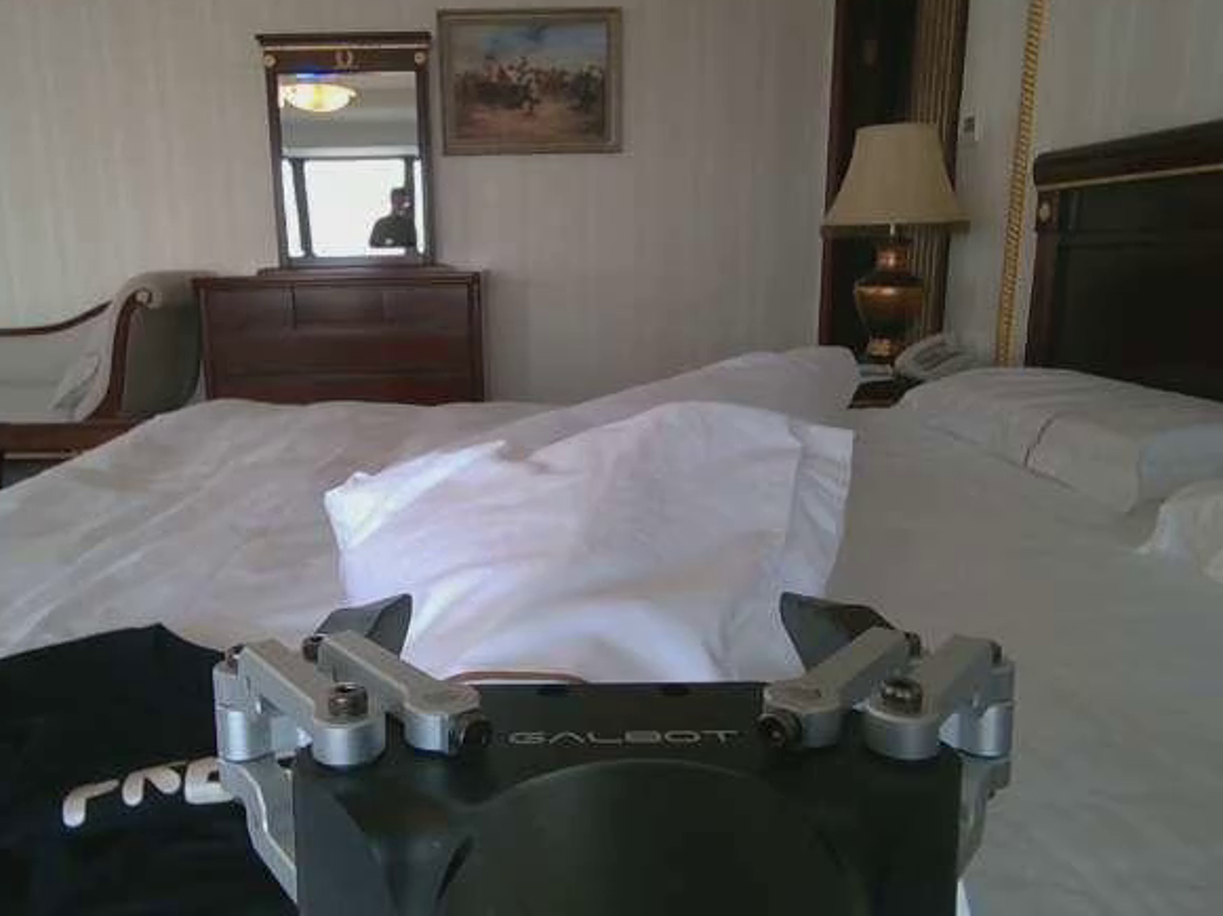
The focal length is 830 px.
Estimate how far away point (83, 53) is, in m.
3.52
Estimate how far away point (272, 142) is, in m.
3.56
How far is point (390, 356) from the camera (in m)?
3.36
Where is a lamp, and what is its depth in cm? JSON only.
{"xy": [897, 184], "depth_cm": 238.5}
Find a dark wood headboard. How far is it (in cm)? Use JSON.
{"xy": [1127, 285], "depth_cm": 178.7}
